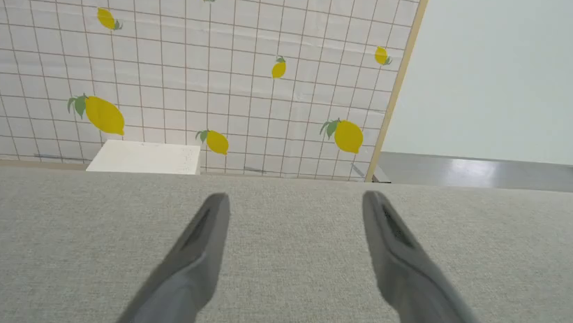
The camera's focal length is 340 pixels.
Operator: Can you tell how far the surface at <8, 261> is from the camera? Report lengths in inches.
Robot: 8.7 inches
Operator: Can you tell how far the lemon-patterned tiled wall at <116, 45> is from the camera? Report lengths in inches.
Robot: 28.7 inches
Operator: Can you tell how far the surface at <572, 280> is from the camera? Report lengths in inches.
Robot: 11.2 inches
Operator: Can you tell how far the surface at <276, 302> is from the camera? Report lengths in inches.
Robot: 8.7 inches
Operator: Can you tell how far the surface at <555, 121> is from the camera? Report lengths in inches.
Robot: 46.5 inches
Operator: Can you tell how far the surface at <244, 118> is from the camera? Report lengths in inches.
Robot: 33.3 inches
